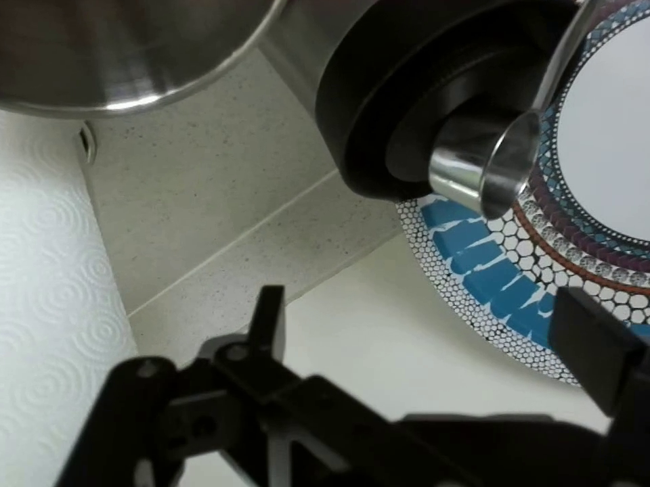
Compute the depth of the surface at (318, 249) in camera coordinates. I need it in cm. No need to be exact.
57
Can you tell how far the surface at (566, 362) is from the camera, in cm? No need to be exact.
15
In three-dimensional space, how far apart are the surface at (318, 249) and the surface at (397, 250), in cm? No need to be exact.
9
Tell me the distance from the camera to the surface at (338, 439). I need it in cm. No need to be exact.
8
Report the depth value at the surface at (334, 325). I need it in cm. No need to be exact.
55
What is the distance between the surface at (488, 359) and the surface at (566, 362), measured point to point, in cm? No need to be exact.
35
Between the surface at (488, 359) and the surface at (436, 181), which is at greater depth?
surface at (488, 359)
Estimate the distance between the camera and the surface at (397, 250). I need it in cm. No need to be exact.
54
